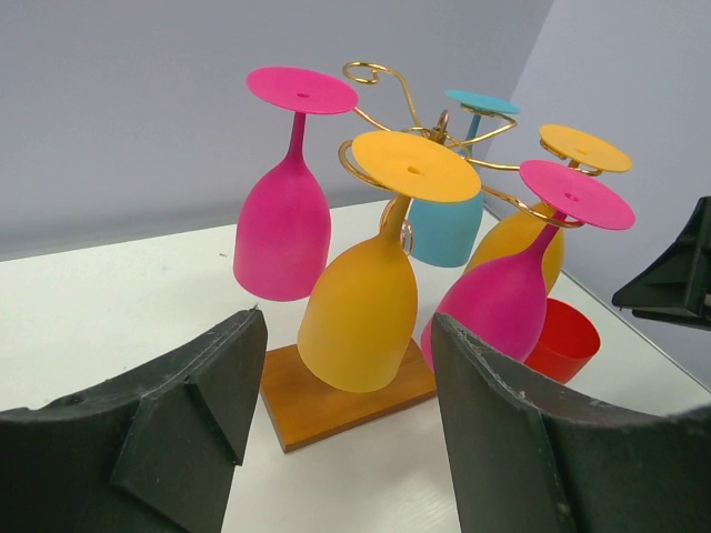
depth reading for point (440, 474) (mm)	472
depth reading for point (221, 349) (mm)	106
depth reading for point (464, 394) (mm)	99
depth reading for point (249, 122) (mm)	661
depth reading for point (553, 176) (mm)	278
